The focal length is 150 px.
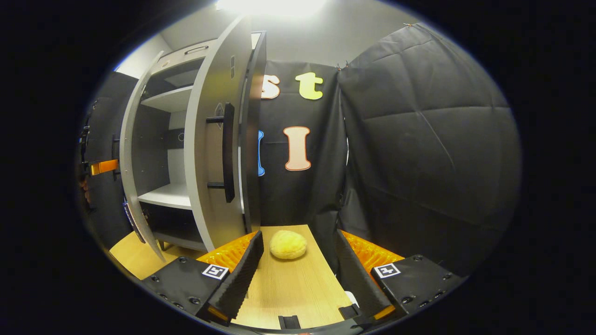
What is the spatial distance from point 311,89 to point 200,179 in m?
1.073

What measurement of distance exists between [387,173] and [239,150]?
600mm

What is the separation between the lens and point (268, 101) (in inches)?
35.44

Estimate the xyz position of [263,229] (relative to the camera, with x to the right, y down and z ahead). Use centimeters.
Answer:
(-21.3, 40.5, 83.5)

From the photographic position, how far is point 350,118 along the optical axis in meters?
0.869

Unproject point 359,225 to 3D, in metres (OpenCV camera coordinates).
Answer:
(0.382, 0.386, 0.830)

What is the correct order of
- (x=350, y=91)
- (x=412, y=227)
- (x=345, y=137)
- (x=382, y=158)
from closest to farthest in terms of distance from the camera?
1. (x=412, y=227)
2. (x=382, y=158)
3. (x=350, y=91)
4. (x=345, y=137)

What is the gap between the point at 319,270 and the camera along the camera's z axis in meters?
0.479

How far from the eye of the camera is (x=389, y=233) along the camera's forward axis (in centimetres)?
55.9

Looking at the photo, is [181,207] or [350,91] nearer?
[181,207]

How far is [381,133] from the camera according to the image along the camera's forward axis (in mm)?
593

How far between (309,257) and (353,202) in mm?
506

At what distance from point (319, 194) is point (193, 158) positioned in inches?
37.49

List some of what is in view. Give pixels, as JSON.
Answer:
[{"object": "worktop", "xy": [288, 293]}]

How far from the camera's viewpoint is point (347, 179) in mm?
977

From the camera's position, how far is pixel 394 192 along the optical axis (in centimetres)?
54.6

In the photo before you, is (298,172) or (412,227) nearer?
(412,227)

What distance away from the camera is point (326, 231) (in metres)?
1.010
